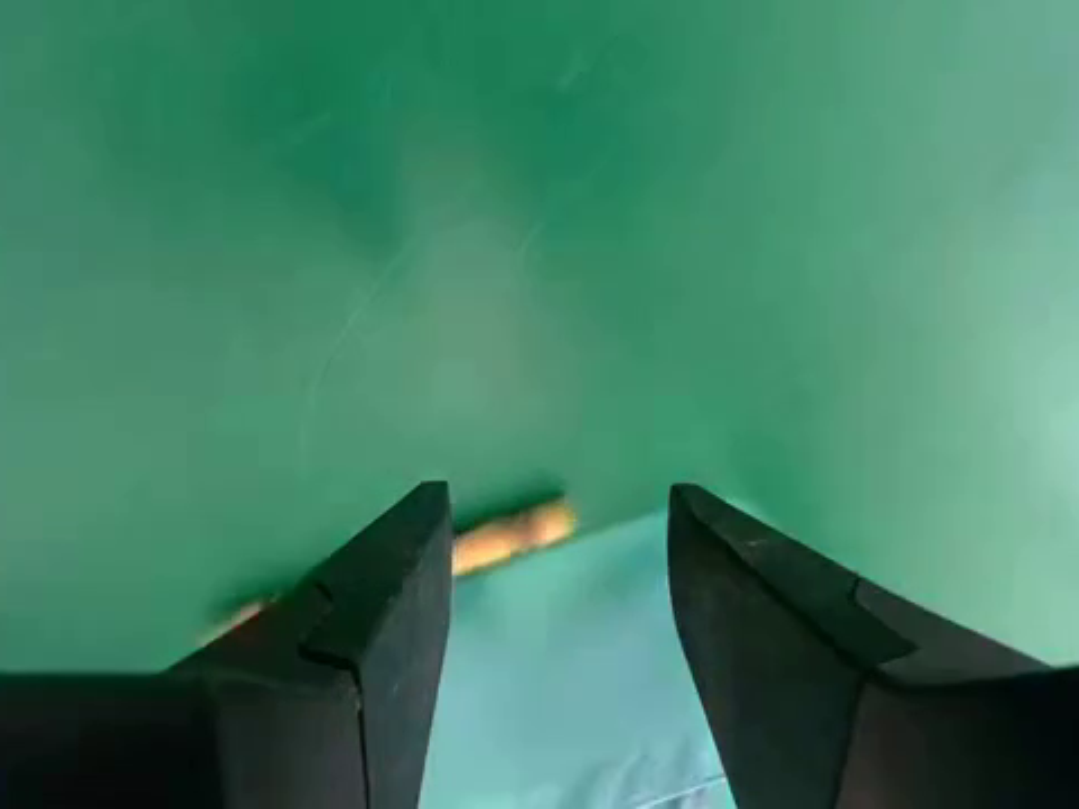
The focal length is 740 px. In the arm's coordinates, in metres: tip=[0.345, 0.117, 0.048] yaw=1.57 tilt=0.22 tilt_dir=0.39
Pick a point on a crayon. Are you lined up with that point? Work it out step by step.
Crayon: pixel (515, 535)
Spot straight below the gripper: (536, 359)
Offset right in the image: about -0.004 m
Offset up in the image: about -0.046 m
Image right, in the arm's axes = (cos(yaw), sin(yaw)) = (cos(1.57), sin(1.57)) = (0.001, 1.000)
Image up, in the arm's axes = (-sin(yaw), cos(yaw)) = (-1.000, 0.001)
Move = offset right * image right + offset up * image up = -0.004 * (0.001, 1.000) + (-0.046) * (-1.000, 0.001) = (0.046, -0.004) m
Goal = tip + move = (0.345, 0.117) + (0.046, -0.004) = (0.391, 0.113) m
Distance to move = sqrt(0.046^2 + (-0.004)^2) = 0.046 m
Lined up (within 0.02 m)? 0.046 >= 0.02, so no
